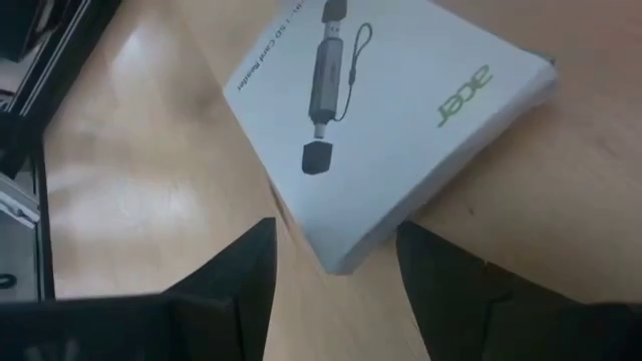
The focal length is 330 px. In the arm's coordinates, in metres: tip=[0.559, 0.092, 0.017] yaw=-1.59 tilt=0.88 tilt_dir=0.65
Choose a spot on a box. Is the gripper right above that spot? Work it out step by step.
Box: pixel (346, 263)
Spot straight below the gripper: (352, 236)
Offset right in the picture ≈ -0.004 m
Offset up in the picture ≈ -0.009 m
Picture right, in the arm's axes = (cos(yaw), sin(yaw)) = (cos(-1.59), sin(-1.59)) = (-0.019, -1.000)
Picture up, in the arm's axes = (-sin(yaw), cos(yaw)) = (1.000, -0.019)
Move = offset right × picture right + offset up × picture up = -0.004 × (-0.019, -1.000) + (-0.009) × (1.000, -0.019) = (-0.009, 0.004) m
New position = tip + move = (0.559, 0.092) + (-0.009, 0.004) = (0.550, 0.096) m
Distance to move = √((-0.009)² + 0.004²) = 0.010 m
Lined up (within 0.02 m)? 0.010 < 0.02, so yes
